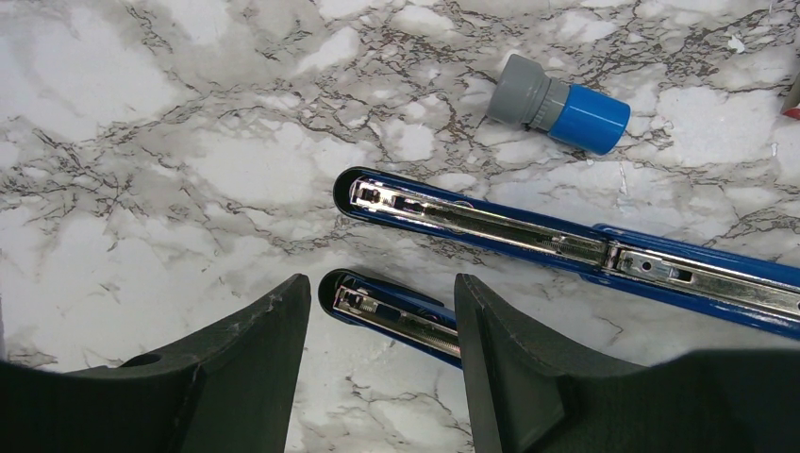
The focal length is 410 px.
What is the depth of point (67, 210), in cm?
26.8
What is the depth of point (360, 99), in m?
0.236
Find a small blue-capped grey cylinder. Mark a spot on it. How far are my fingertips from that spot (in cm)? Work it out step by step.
Where the fingertips would meet: at (383, 283), depth ≈ 14.9 cm
Small blue-capped grey cylinder: at (581, 117), depth ≈ 19.5 cm
Forward = object depth - fingertip depth = 19.5 - 14.9 = 4.6 cm
Right of the fingertips ≈ 9.2 cm
Down from the fingertips ≈ -7.3 cm
Distance = √(forward² + right² + down²) = √(4.6² + 9.2² + (-7.3)²) = 12.6 cm
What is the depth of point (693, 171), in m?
0.213
